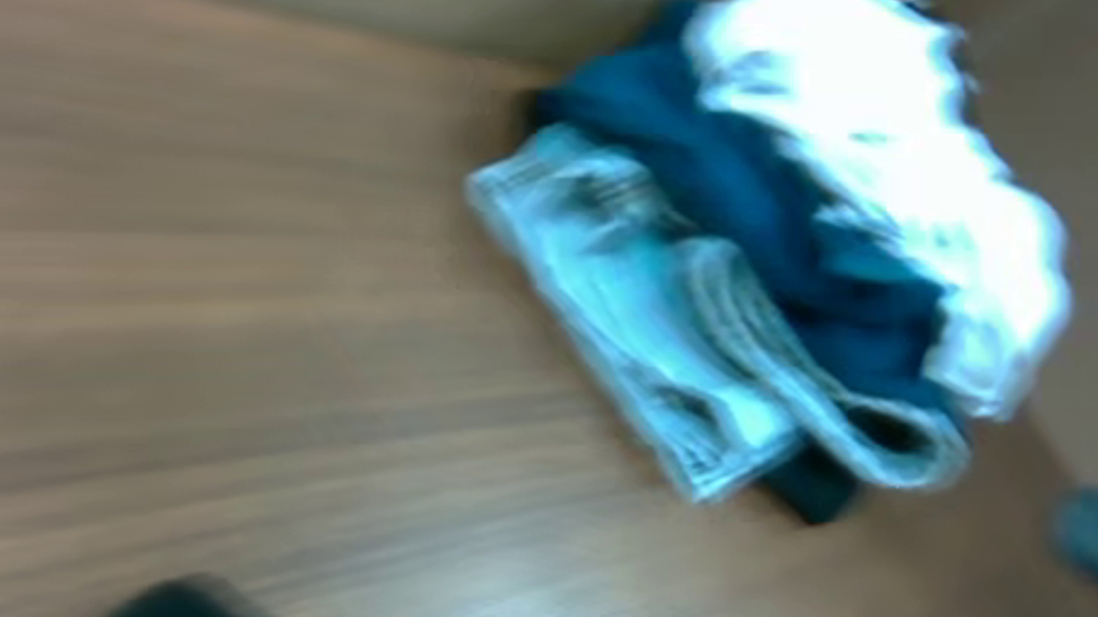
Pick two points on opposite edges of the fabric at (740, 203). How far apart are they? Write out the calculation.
Actual size ≈ 22.1 cm
Edge pixels: (613, 53), (910, 404)
Size in the image = sqrt((910 - 613)^2 + (404 - 53)^2) = 460 px
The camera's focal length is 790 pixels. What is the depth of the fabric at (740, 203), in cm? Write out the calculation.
Depth = focal length * actual size / size in the image = 790 * 22.1 / 460 = 38.0 cm
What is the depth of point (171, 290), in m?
0.285
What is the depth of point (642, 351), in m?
0.374
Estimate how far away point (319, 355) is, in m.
0.305
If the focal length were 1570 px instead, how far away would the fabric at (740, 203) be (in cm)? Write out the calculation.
Depth = focal length * actual size / size in the image = 1570 * 22.1 / 460 = 75.4 cm
